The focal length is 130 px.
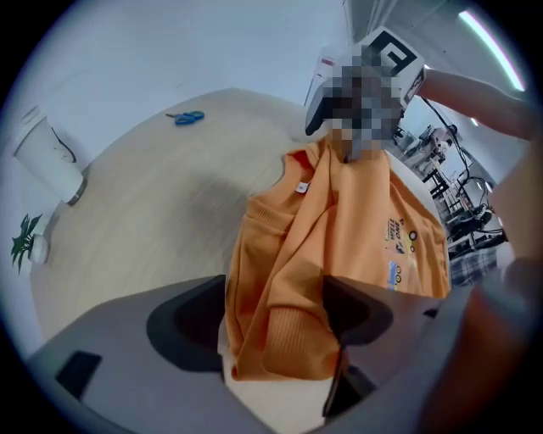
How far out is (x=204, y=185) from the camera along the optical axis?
0.152 meters

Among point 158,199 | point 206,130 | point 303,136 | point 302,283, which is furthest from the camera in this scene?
point 303,136

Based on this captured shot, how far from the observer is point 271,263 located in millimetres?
111

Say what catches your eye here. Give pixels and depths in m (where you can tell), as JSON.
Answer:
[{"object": "ribbed cuff", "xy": [288, 334]}, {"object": "small white neck label", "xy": [301, 186], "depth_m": 0.164}]

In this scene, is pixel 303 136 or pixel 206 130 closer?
pixel 206 130

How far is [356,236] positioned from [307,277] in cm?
7.2

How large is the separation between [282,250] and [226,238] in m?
0.059

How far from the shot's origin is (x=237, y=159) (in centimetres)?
18.4

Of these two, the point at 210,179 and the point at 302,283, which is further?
the point at 210,179

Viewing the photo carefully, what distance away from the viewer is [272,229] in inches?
4.64

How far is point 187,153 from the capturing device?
17.7 centimetres

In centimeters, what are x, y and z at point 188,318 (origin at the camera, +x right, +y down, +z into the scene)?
(-4.9, 5.9, 5.5)

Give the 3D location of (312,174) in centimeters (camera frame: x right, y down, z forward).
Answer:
(5.8, -6.2, 17.8)

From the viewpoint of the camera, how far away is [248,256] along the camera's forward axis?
11.1cm

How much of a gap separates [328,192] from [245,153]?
0.466ft

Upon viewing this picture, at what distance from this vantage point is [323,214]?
140 mm

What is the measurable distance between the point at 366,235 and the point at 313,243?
6.7 centimetres

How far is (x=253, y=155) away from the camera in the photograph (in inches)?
7.69
